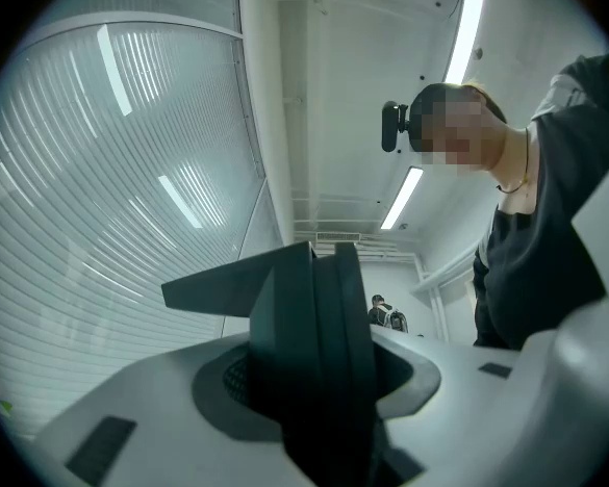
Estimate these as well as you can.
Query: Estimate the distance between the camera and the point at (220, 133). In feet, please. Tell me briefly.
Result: About 2.1 feet from the camera.
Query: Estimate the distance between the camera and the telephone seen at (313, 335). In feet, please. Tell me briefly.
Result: About 0.2 feet from the camera.
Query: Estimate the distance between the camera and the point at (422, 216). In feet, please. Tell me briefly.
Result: About 8.6 feet from the camera.
